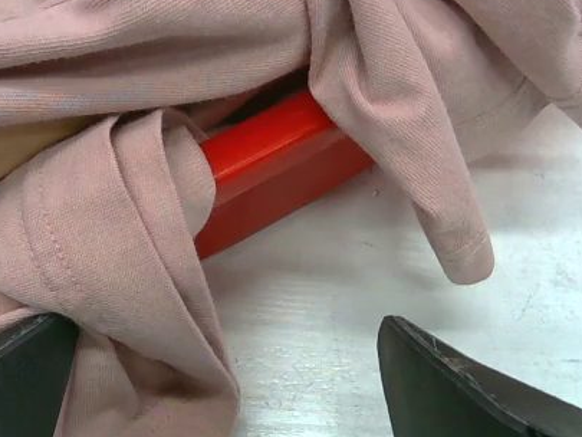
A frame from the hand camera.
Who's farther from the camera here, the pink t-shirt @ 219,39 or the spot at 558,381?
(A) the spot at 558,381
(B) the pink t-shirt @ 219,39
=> A
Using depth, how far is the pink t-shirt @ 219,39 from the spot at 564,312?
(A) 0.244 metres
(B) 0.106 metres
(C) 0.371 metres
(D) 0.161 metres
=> D
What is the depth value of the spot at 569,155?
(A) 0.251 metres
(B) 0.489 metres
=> A
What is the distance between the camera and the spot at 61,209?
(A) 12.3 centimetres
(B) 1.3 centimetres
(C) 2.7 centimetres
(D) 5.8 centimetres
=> A
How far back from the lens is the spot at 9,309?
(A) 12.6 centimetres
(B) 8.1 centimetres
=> A
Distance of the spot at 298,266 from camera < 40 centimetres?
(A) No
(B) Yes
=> B
